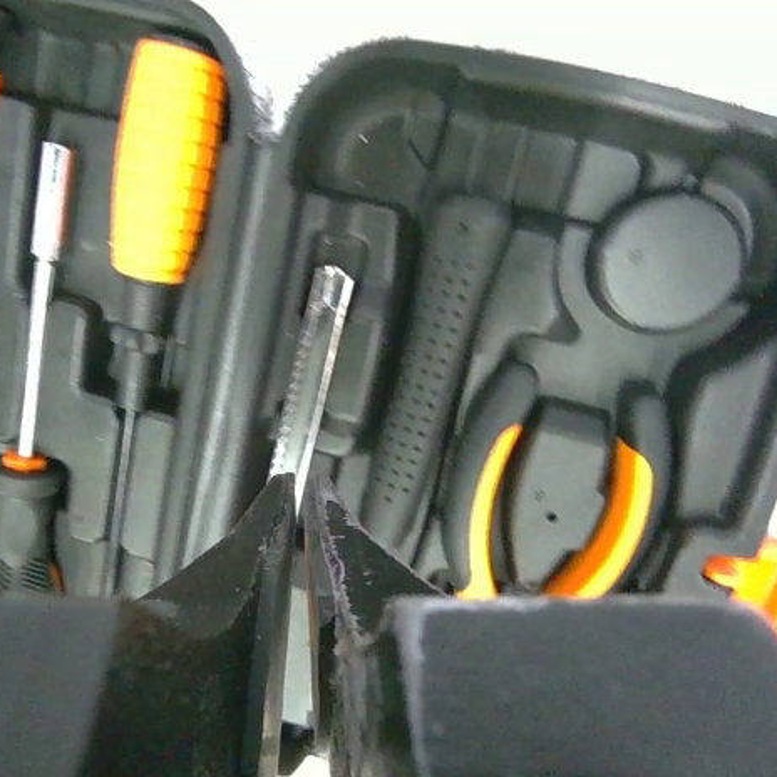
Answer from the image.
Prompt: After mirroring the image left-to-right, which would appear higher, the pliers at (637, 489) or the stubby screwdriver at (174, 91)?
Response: The stubby screwdriver

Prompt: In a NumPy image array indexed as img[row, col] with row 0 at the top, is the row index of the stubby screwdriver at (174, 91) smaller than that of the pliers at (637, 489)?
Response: Yes

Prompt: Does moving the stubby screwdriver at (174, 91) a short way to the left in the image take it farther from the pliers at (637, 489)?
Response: Yes

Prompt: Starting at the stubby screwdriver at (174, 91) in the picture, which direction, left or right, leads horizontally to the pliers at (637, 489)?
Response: Right

